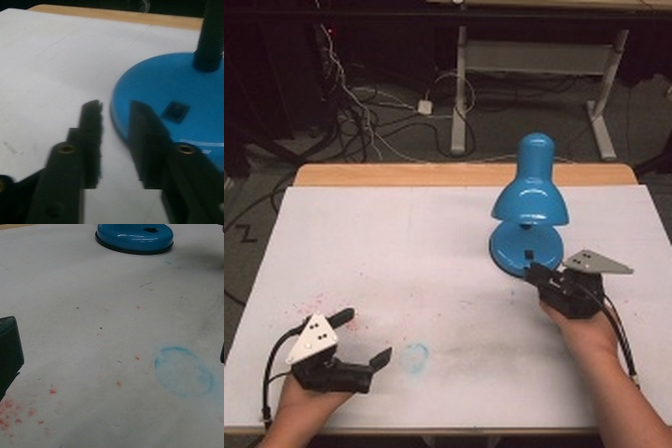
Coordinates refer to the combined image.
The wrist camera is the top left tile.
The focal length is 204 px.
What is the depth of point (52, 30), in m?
0.382
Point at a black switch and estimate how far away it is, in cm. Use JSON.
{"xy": [175, 111], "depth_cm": 15.8}
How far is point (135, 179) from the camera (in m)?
0.150
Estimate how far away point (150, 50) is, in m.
0.285
